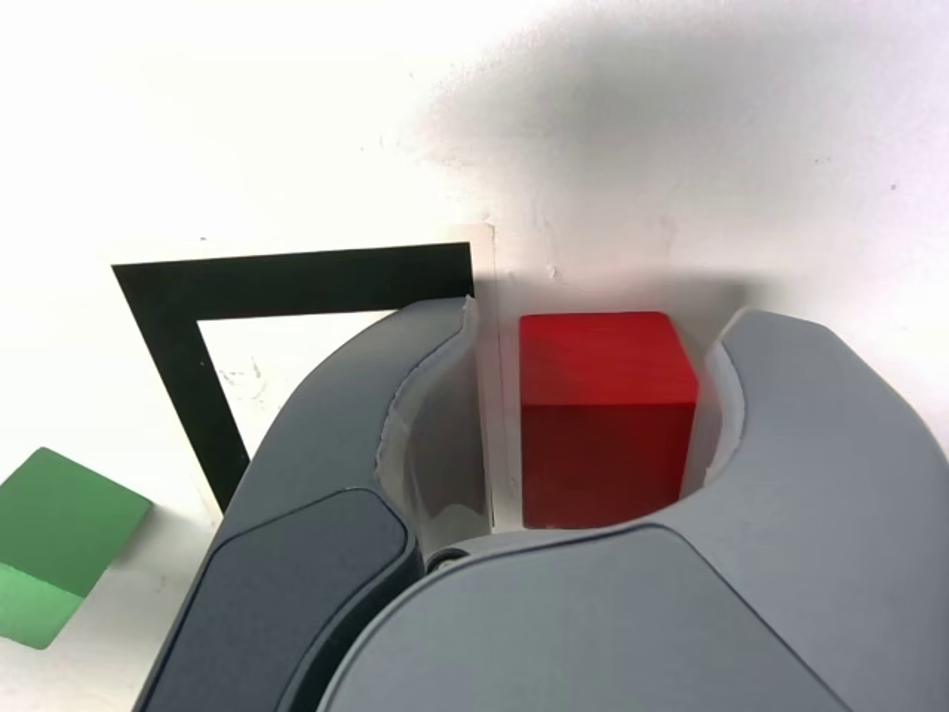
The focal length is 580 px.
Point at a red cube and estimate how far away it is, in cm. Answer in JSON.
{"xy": [608, 378], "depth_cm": 12.9}
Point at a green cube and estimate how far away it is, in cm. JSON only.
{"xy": [67, 519], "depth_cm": 18.3}
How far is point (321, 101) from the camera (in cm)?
13.1
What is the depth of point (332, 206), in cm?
14.4
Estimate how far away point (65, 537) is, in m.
0.179
